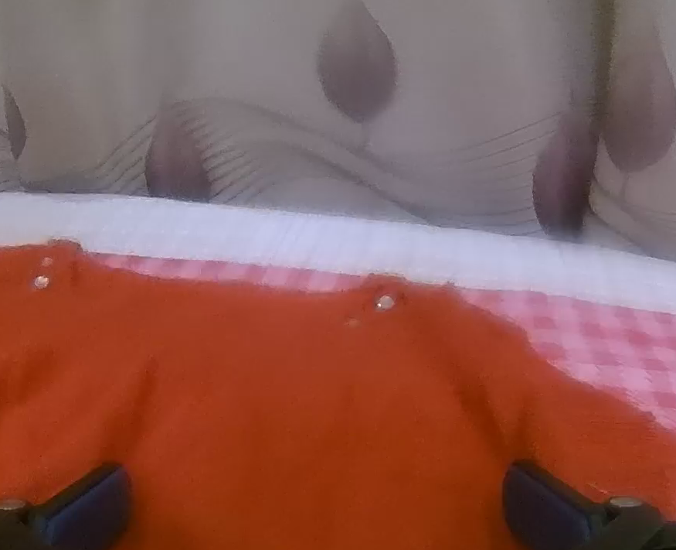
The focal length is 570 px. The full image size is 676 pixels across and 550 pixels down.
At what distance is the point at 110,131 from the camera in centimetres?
40.5

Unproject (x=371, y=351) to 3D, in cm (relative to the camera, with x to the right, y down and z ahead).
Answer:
(1.3, 3.0, 22.8)

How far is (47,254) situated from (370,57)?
0.779 ft

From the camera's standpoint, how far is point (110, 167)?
41.8 cm

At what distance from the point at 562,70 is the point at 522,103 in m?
0.035

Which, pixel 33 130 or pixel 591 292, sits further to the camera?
pixel 33 130

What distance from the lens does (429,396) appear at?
200 millimetres

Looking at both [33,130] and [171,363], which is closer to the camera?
[171,363]

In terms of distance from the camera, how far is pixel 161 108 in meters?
0.397

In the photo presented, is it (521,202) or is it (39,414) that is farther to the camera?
(521,202)

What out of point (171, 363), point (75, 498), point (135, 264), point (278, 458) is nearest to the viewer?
point (75, 498)

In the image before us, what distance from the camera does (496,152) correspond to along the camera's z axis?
0.369m

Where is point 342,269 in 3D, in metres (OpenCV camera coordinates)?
(0.003, -0.003, 0.321)

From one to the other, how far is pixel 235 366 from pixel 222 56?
0.811ft

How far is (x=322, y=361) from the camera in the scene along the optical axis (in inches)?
8.75

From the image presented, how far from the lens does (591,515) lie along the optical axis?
8.5 cm

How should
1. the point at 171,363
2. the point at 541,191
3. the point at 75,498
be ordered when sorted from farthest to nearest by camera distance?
the point at 541,191 > the point at 171,363 > the point at 75,498

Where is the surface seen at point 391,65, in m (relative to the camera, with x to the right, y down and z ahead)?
(0.035, -0.138, 0.359)

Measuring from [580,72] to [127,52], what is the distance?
312mm

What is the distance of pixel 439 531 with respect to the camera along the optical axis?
0.477 ft

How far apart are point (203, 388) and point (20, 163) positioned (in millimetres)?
329

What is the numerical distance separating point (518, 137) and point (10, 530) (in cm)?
36.0

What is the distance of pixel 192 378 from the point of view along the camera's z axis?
0.688 feet
